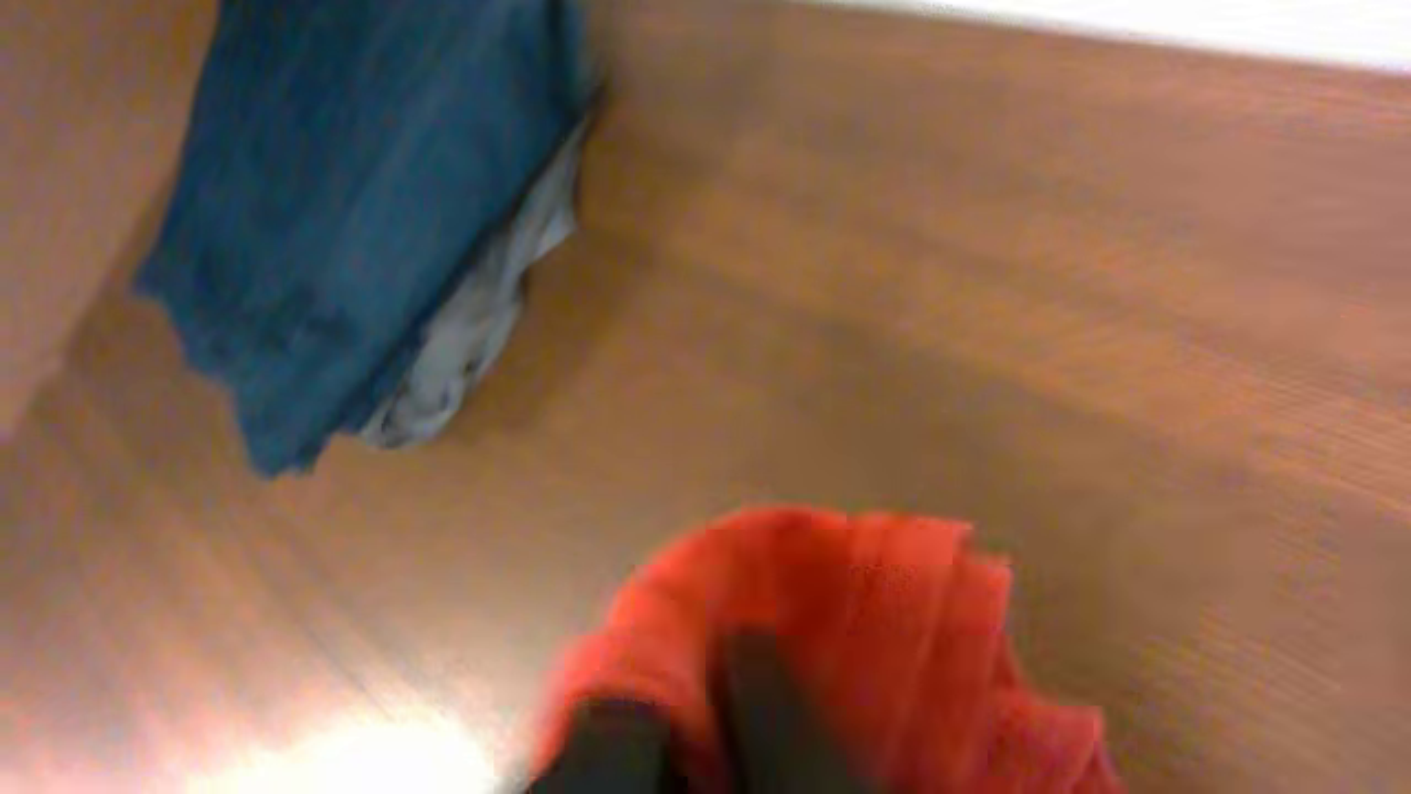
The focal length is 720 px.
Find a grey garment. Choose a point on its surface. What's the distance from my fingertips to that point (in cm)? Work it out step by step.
Where the fingertips would meet: pixel (697, 658), depth ≈ 9.5 cm
Grey garment: pixel (475, 334), depth ≈ 35.7 cm
Forward = object depth - fingertip depth = 35.7 - 9.5 = 26.2 cm
Right of the fingertips ≈ -11.2 cm
Down from the fingertips ≈ -6.5 cm
Total distance = sqrt(forward^2 + right^2 + down^2) = sqrt(26.2^2 + (-11.2)^2 + (-6.5)^2) = 29.2 cm
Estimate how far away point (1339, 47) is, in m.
0.25
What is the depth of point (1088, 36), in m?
0.29
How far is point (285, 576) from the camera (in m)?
0.40
